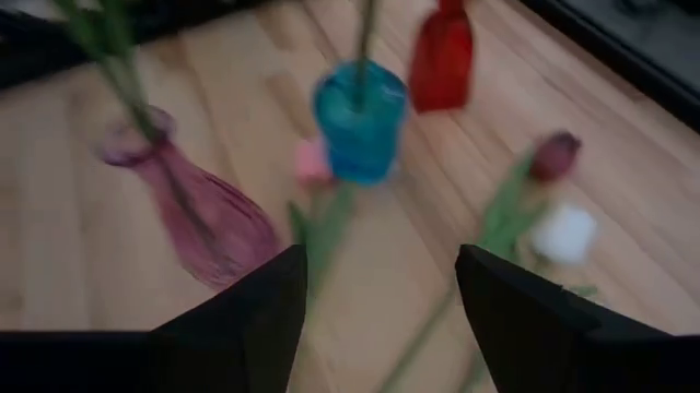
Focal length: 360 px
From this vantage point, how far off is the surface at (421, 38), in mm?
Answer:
313 mm
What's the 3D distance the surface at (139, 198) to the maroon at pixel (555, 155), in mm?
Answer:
353 mm
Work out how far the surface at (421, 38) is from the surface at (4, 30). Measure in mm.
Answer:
417 mm
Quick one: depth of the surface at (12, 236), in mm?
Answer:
302 mm
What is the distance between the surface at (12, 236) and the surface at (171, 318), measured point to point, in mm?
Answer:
174 mm
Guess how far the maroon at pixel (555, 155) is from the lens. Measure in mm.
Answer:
276 mm
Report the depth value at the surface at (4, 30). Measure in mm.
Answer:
357 mm
